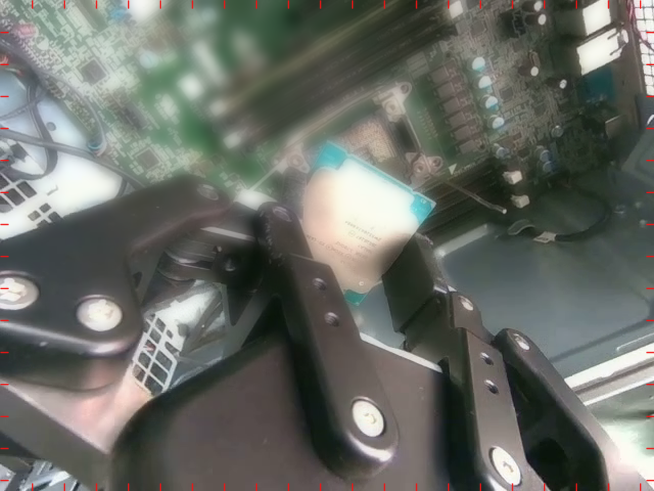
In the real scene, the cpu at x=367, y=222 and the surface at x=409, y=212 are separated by 1.5 cm, point to point.
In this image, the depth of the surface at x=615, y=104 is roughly 25.5 cm.
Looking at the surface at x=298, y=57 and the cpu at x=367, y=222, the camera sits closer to the cpu at x=367, y=222.
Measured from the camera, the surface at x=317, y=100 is 25.6 cm away.
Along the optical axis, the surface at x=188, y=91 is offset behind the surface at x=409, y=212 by 11.0 cm.
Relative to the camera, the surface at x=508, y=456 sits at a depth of 6.9 cm.
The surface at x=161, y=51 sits 24.0 cm from the camera.
